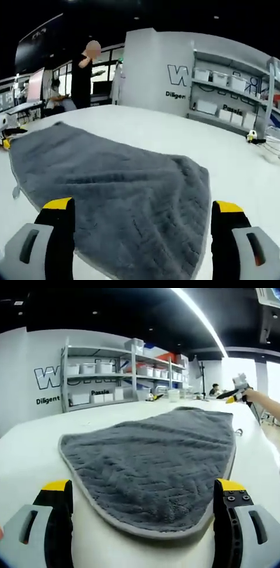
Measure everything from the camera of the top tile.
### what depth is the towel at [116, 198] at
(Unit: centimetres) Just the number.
19.3

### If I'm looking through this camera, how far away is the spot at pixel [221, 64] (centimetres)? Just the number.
170.3

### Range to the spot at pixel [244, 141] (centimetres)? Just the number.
61.0

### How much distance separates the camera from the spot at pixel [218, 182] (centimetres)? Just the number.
25.4

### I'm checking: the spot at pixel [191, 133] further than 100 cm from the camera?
No

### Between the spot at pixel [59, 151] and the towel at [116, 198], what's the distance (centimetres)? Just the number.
24.0

